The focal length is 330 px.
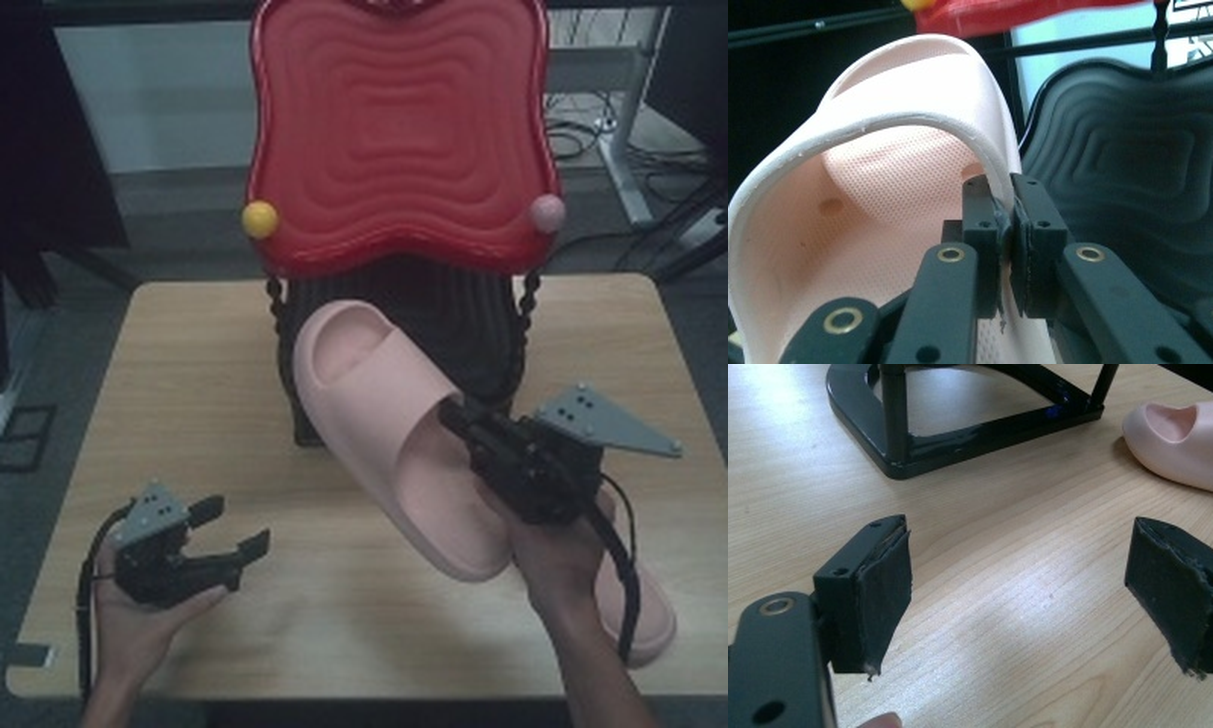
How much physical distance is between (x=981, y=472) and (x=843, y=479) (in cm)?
10.7

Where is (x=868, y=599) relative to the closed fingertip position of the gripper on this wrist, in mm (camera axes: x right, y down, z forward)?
(-38, 17, -27)

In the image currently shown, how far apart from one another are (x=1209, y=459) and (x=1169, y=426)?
0.177ft

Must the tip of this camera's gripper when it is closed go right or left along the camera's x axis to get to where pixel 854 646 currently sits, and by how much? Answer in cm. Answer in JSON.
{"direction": "left", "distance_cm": 4.1}

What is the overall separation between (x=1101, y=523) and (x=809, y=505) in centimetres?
21.3

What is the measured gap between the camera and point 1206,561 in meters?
0.074

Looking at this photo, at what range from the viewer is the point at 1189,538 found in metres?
0.086

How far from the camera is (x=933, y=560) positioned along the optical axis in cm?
21.2

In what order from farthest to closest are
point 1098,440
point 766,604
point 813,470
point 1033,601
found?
1. point 1098,440
2. point 813,470
3. point 1033,601
4. point 766,604

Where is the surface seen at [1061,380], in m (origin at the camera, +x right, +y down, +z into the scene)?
(0.112, -0.203, 0.392)

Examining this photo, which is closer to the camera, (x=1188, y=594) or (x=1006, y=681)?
(x=1188, y=594)

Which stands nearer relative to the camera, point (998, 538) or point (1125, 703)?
point (1125, 703)

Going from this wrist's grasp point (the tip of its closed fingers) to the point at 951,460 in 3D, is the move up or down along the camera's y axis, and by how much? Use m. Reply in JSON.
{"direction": "up", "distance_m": 0.067}

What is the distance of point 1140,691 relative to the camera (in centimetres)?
16.8

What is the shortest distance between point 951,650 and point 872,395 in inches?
9.85

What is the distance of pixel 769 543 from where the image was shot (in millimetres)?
208

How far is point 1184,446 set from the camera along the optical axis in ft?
0.909

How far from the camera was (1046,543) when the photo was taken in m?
0.232

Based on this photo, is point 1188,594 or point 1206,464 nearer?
point 1188,594

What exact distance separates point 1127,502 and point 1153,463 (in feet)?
0.190

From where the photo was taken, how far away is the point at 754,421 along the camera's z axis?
28.6cm

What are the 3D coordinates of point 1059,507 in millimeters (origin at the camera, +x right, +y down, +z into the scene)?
(71, -31, 259)

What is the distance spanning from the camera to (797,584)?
0.629ft

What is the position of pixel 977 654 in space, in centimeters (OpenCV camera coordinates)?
(0.4, 5.7, 17.4)

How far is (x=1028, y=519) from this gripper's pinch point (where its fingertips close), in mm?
143

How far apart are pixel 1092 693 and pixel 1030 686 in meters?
0.033

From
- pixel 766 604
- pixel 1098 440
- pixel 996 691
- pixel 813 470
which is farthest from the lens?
pixel 1098 440
